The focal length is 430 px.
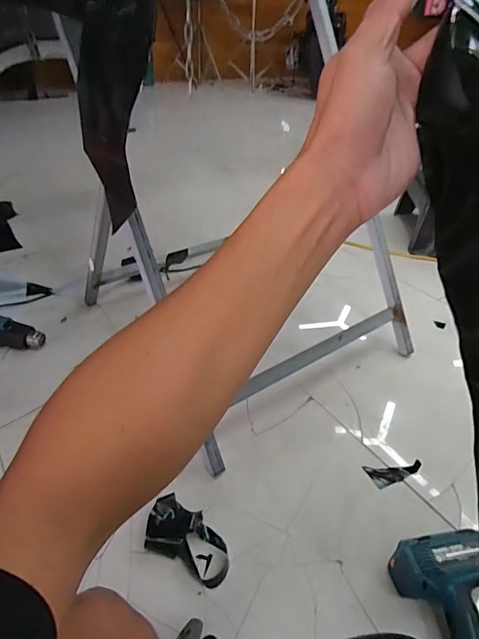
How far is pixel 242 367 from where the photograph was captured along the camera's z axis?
235 millimetres

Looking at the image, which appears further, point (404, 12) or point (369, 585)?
point (369, 585)

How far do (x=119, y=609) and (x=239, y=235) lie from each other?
38.1 cm

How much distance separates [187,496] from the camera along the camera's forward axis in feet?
2.426

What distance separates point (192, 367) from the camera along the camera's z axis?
8.56 inches

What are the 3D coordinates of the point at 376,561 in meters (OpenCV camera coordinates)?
(0.212, 0.374, 0.669)

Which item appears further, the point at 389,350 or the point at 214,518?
the point at 389,350

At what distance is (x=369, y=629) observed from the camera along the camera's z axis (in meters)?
0.595

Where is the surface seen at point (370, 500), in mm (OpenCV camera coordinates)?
(230, 317, 756)

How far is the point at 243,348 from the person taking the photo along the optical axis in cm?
22.9

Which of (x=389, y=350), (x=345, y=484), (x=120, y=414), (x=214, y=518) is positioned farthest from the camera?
(x=389, y=350)

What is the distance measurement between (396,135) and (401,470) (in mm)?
711

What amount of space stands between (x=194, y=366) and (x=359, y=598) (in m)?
0.590

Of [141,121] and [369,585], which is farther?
[141,121]

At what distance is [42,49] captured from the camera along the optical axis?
134.6 cm

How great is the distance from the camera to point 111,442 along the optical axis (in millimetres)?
209

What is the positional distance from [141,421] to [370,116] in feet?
0.616

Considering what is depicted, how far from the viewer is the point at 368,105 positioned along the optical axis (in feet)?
0.691

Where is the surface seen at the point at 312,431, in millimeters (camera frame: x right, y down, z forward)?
(152, 231, 891)

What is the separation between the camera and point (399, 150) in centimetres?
24.3

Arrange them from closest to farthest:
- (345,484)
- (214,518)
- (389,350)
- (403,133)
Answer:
(403,133) < (214,518) < (345,484) < (389,350)

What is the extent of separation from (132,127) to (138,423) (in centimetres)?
63.4
